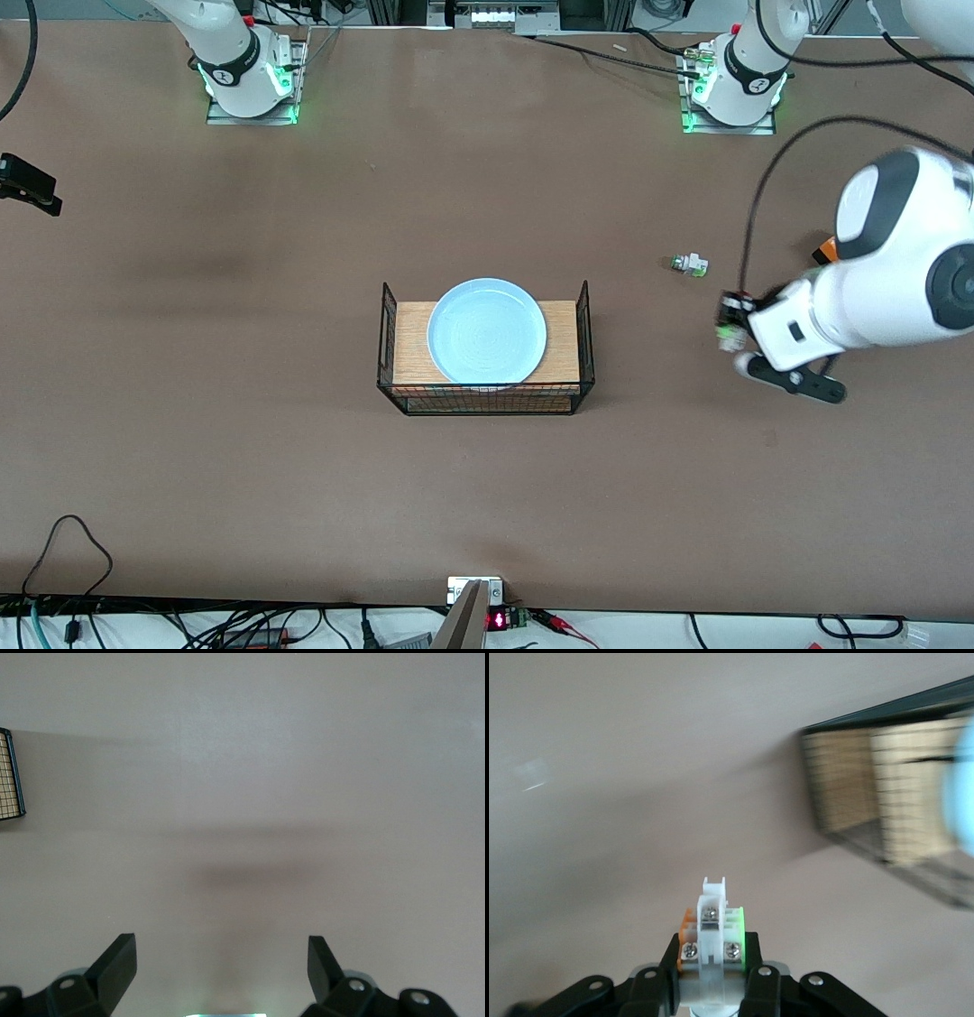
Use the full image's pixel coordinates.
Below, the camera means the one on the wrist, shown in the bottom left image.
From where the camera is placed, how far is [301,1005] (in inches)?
26.11

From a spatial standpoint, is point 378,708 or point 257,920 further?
point 257,920

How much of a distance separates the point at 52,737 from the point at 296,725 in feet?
1.467

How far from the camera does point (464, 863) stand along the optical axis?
601mm

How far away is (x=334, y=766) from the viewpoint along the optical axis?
554 millimetres

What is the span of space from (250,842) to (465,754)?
0.445 meters

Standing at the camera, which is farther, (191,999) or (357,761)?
(191,999)

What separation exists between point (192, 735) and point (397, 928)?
22.80 inches

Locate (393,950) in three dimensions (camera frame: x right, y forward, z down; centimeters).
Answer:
(32.8, 63.9, 25.2)

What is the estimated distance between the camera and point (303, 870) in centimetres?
59.5

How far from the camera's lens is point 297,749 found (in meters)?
0.546

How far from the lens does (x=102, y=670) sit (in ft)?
1.674

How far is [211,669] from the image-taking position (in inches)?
20.24

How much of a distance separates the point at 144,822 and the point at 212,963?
334 mm

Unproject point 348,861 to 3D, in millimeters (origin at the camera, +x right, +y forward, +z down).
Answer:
(210, 594, 52)

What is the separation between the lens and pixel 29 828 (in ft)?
1.850
